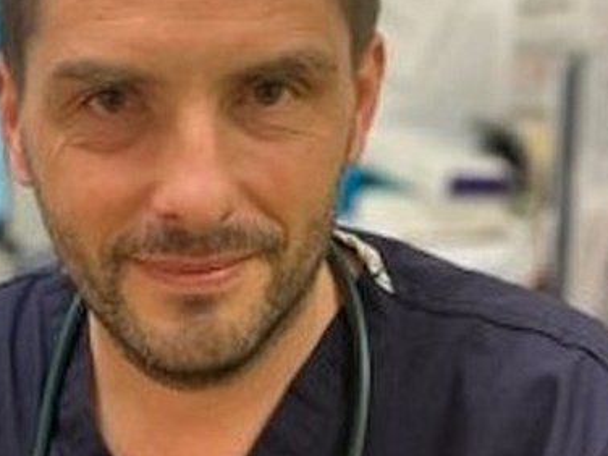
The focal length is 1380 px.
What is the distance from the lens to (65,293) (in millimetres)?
969

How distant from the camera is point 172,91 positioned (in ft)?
2.52

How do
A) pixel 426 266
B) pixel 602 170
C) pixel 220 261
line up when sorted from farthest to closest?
pixel 602 170 → pixel 426 266 → pixel 220 261

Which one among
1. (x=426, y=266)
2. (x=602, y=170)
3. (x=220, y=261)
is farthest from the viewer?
(x=602, y=170)

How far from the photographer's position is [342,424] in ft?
2.85

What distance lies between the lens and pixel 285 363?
882 millimetres

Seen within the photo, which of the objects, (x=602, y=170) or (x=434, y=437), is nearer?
(x=434, y=437)

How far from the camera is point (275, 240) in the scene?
0.79 meters

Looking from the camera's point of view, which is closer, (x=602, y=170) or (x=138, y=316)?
(x=138, y=316)

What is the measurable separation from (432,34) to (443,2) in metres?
0.04

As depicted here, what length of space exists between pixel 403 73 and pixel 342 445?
1015 mm

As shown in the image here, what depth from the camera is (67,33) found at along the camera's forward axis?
0.78 metres

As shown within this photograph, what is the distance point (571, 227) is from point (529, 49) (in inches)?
11.6

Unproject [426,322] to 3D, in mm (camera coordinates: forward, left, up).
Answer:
(892, -77, -60)

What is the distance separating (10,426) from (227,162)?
264mm

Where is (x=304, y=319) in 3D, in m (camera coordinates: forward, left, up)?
(0.89, 0.00, -0.06)

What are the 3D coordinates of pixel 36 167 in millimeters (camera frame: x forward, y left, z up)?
(843, 165, 38)

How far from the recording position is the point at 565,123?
58.6 inches

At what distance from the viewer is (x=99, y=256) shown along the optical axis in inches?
31.9

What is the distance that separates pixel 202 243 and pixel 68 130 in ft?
0.36

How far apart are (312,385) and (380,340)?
52 millimetres

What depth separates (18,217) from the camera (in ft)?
6.05

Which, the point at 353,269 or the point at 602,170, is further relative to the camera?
the point at 602,170
